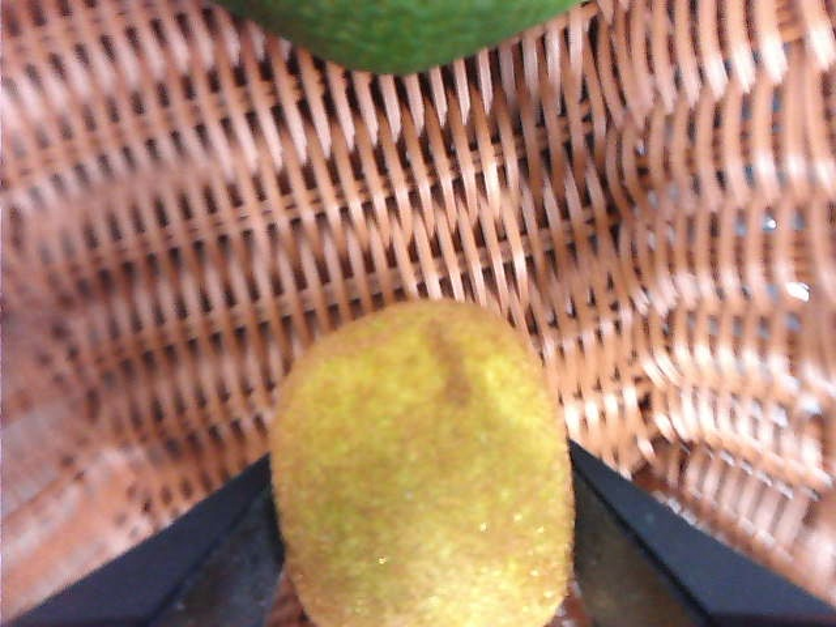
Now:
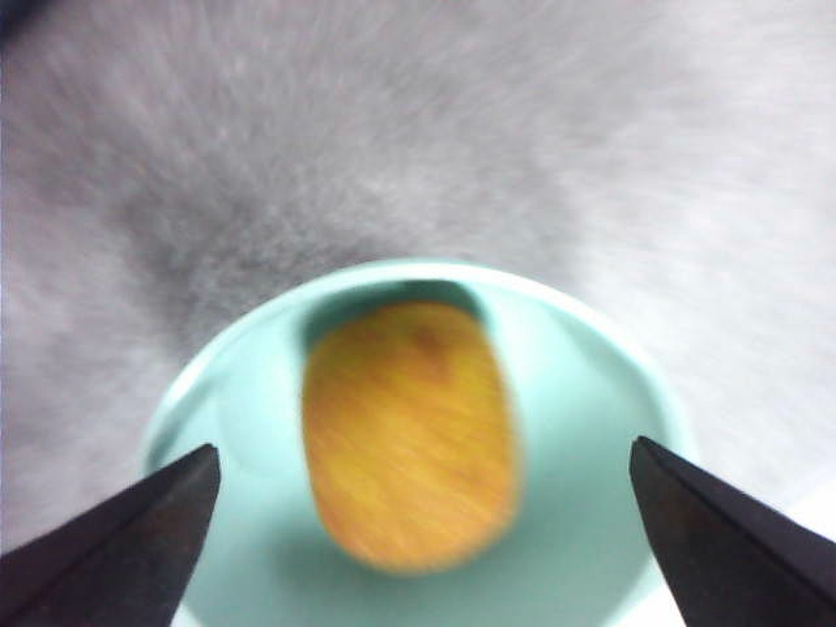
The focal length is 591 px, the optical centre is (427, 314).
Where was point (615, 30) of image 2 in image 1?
out of view
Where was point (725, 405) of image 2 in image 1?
out of view
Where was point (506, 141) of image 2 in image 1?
out of view
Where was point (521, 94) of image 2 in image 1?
out of view
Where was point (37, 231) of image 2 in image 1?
out of view
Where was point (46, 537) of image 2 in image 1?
on the gripper
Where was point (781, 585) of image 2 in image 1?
on the gripper
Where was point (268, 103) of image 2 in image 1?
out of view
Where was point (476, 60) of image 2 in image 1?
out of view
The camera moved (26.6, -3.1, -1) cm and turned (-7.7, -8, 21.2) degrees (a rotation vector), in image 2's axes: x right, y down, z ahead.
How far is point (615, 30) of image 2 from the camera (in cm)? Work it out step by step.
In image 1: out of view, so can't triangulate
Estimated depth ≈ 14.8 cm
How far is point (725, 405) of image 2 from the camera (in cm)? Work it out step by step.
In image 1: out of view, so can't triangulate
Estimated depth ≈ 19.0 cm
